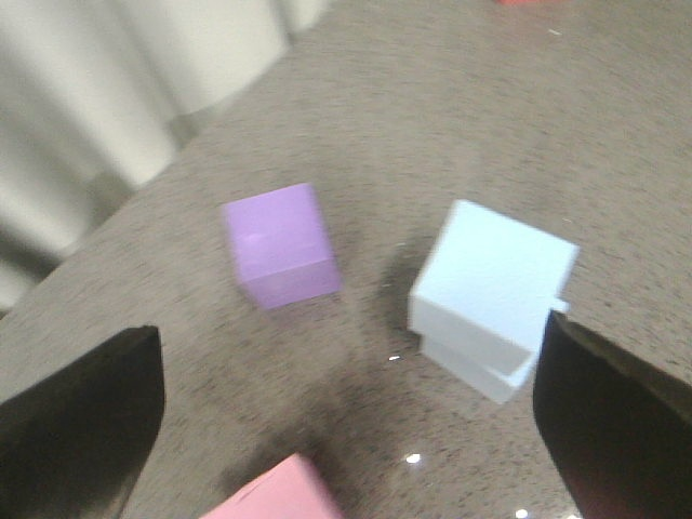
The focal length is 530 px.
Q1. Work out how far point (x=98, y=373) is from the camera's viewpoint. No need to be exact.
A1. 0.08 metres

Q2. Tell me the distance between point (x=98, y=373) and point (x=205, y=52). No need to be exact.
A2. 0.39 metres

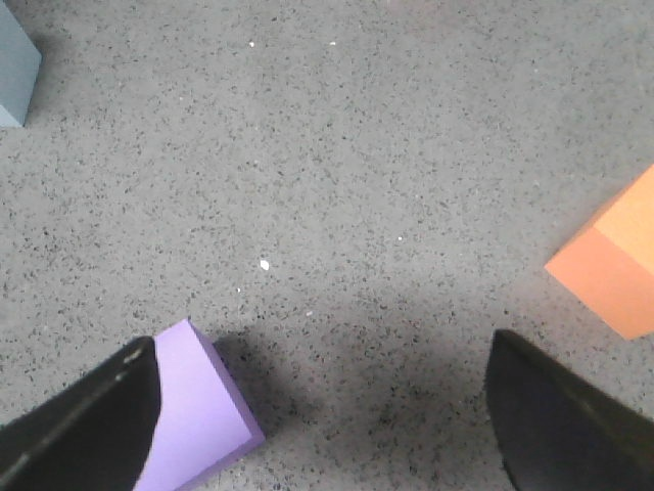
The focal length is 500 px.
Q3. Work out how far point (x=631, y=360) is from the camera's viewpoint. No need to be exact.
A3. 0.28 metres

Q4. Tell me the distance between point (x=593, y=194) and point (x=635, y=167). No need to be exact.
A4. 0.04 metres

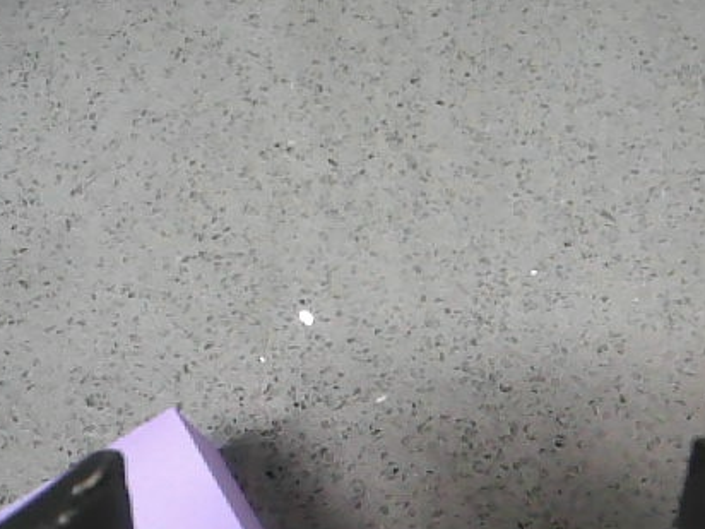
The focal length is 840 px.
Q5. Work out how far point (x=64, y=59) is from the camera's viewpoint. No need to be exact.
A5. 0.35 metres

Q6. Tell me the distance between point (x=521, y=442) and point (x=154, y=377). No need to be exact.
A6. 0.13 metres

